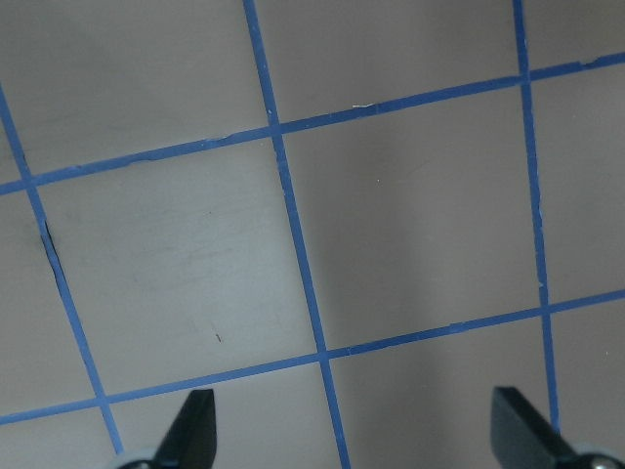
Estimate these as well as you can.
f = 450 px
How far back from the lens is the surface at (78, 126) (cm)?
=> 41.8
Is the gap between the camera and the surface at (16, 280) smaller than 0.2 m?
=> no
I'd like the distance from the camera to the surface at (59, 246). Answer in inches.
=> 17.4
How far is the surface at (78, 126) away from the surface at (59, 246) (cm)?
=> 11.9
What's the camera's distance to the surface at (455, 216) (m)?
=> 0.450
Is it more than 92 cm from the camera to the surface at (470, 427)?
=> no
